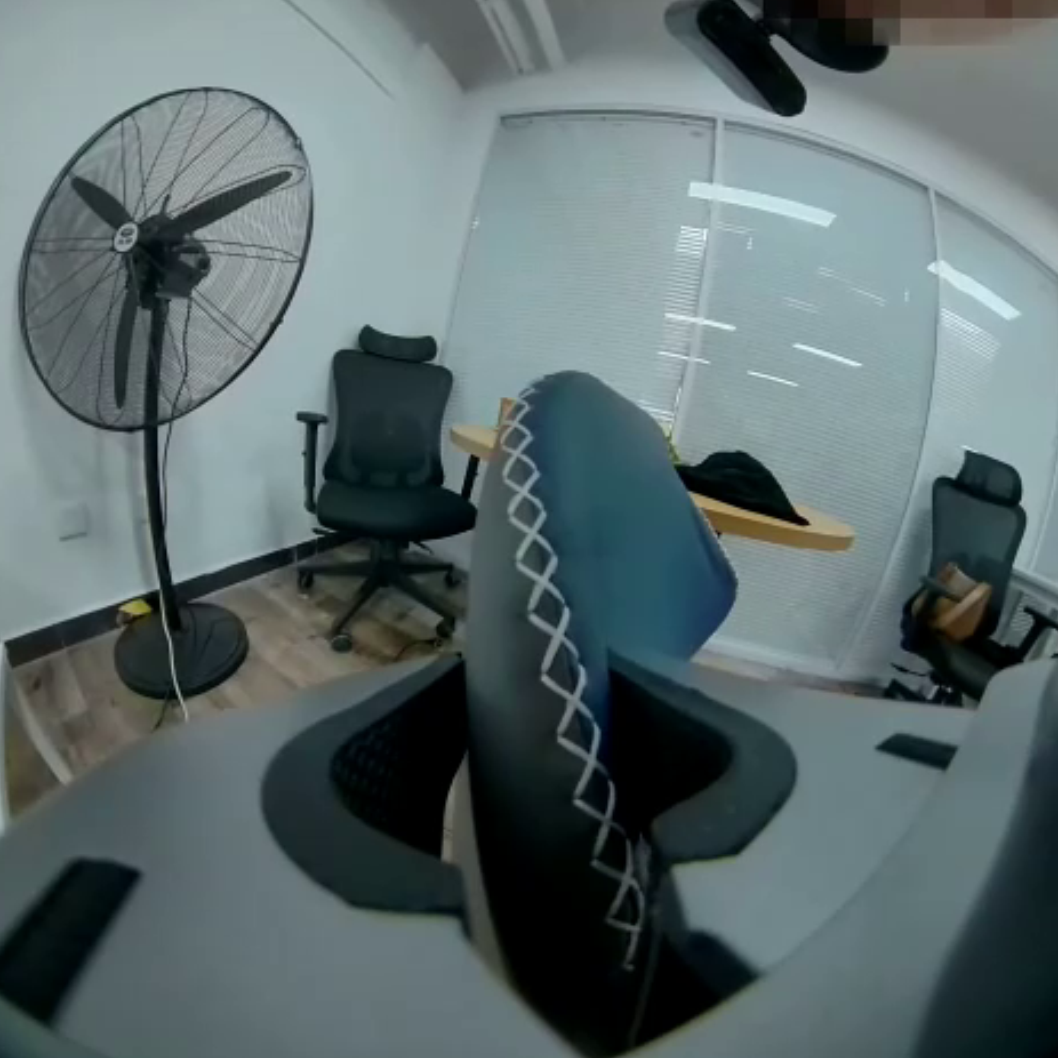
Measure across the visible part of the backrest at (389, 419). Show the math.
Physical size ≈ 42.6 cm
Opposite edges: (337, 415), (442, 424)
Size in pixels = √((442 − 337)² + (424 − 415)²) = 105 px
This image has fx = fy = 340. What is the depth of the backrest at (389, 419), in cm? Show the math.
Depth = focal length × physical size ÷ size in pixels = 340 × 42.6 ÷ 105 = 137.9 cm
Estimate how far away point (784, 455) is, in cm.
112.4
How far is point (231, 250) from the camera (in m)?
0.473
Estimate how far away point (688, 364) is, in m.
1.201
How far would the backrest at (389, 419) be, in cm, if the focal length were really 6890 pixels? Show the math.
Depth = focal length × physical size ÷ size in pixels = 6890 × 42.6 ÷ 105 = 2795.4 cm
